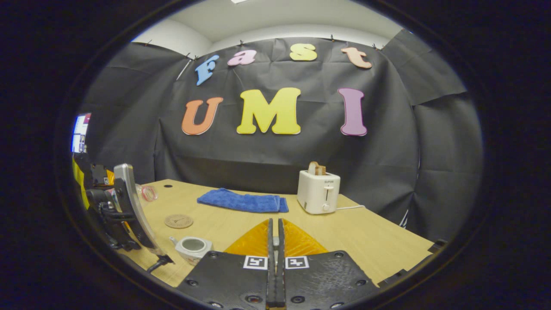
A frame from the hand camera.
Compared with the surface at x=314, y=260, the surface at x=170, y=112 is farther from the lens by 77 centimeters.
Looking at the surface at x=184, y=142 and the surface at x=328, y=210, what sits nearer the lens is the surface at x=328, y=210.
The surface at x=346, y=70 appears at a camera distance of 62 centimeters.
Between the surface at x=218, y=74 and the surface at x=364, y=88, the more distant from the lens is the surface at x=218, y=74.
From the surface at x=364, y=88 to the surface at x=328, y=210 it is 81 centimeters.
